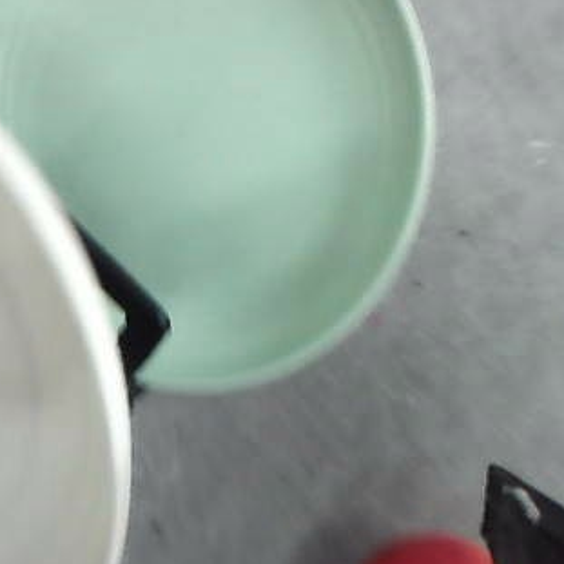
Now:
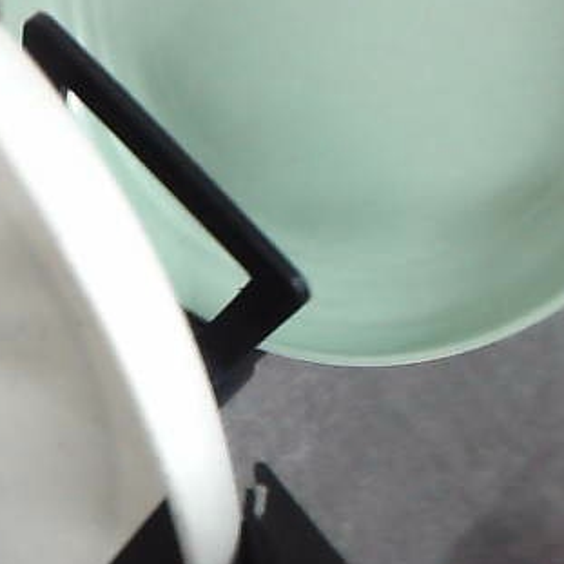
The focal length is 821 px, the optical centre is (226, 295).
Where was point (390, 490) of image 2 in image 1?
[245, 501]
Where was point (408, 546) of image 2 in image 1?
[261, 546]
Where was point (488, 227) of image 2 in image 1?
[300, 279]
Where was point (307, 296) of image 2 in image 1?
[171, 327]
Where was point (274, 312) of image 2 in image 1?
[144, 345]
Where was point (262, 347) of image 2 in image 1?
[137, 376]
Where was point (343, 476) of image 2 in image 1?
[207, 490]
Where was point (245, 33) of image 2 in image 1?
[123, 146]
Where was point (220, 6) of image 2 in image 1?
[104, 127]
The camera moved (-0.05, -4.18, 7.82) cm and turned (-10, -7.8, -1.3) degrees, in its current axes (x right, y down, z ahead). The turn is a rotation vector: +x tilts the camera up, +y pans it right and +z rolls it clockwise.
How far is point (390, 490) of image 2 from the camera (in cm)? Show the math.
Same point in image 1: (245, 501)
Lens distortion: small
With the camera's turn undone = (245, 501) rotated by (10, 7.8, 1.3) degrees = (353, 357)
Disparity in y = 357 − 490 = -133 px
Pixels from centre = 357 − 295 = 62 px
Depth = (focal length × move down − pixels from centre × move ahead) ÷ disparity = (821 × (-4.18) − 62 × 7.82) ÷ (-133) = (-3431.78 − 484.84) ÷ (-133) = -3916.62 ÷ (-133) = 29.4 cm
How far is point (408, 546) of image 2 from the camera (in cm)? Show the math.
Same point in image 1: (261, 546)
Lens distortion: small
With the camera's turn undone = (261, 546) rotated by (10, 7.8, 1.3) degrees = (367, 400)
Disparity in y = 400 − 546 = -146 px
Pixels from centre = 400 − 295 = 105 px
Depth = (focal length × move down − pixels from centre × move ahead) ÷ disparity = (821 × (-4.18) − 105 × 7.82) ÷ (-146) = (-3431.78 − 821.1) ÷ (-146) = -4252.88 ÷ (-146) = 29.1 cm
